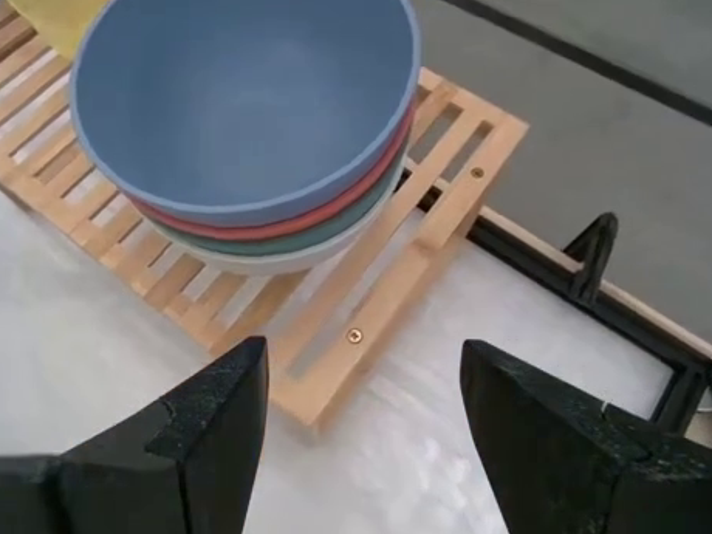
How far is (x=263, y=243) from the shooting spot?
0.21 m

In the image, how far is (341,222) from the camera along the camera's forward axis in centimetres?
22.3

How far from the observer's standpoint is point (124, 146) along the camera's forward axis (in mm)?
226

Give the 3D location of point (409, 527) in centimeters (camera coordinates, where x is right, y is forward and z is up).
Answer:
(4.3, 41.5, -21.4)

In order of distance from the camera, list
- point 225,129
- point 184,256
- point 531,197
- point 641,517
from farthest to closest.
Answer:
point 531,197
point 184,256
point 225,129
point 641,517

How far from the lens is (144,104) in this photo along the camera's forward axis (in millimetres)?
245

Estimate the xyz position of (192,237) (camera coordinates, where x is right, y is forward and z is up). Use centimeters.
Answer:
(-7.1, 21.4, 1.3)

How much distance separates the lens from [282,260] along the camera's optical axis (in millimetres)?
232

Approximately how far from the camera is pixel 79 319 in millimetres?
465

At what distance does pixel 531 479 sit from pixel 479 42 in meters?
1.90

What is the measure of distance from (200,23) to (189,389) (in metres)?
0.24

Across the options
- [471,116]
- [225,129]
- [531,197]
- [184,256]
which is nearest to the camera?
[225,129]

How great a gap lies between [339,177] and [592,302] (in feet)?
1.25

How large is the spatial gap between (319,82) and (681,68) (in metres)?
1.92

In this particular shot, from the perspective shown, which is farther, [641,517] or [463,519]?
[463,519]

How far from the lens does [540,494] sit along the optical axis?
0.253ft

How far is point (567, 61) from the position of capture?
5.712 feet

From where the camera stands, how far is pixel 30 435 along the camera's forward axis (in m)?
0.42

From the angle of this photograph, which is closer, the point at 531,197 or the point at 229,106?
the point at 229,106

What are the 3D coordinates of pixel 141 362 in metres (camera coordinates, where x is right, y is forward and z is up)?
(-0.199, 0.453, -0.089)

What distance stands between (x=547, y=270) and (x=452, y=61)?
1.40 meters

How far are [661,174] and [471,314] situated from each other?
1368mm

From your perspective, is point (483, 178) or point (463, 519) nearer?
point (483, 178)
